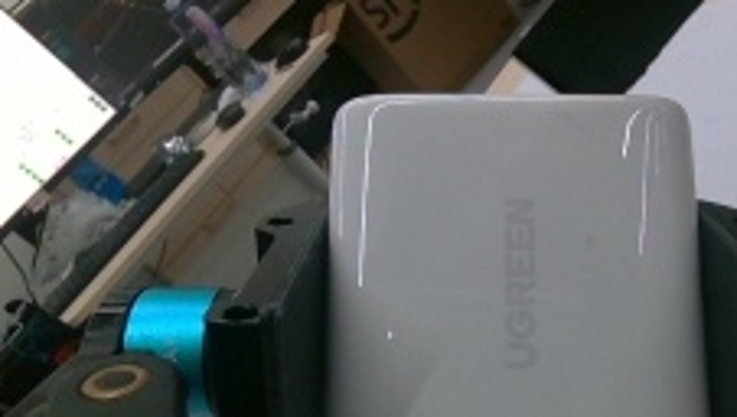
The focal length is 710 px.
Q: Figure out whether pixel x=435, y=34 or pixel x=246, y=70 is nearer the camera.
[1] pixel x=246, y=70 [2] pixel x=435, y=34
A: 1
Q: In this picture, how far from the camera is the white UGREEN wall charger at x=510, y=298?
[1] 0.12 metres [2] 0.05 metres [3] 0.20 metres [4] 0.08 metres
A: 4
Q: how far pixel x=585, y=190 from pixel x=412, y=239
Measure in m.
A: 0.02 metres
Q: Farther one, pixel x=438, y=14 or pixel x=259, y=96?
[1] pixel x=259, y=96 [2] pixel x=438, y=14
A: 2
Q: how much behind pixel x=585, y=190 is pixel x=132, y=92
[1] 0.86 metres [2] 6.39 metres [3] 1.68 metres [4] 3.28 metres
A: 3
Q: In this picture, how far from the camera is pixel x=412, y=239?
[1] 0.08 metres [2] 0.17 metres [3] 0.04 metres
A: 1
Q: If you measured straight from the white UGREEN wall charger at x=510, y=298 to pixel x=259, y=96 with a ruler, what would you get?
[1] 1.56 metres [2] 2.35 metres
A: 1
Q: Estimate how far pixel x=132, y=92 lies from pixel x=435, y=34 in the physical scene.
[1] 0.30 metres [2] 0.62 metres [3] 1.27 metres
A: 3
